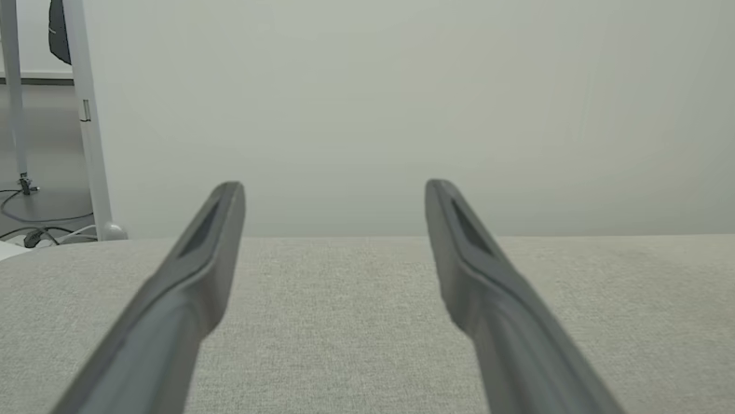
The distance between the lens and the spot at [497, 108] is 63.7 cm.
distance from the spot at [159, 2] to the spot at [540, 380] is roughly 58.7 cm
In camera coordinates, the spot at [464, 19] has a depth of 58.0 cm.
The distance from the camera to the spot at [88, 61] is 52.2 cm.
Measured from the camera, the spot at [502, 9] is 58.3 cm away.
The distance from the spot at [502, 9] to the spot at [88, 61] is 53.0 cm.
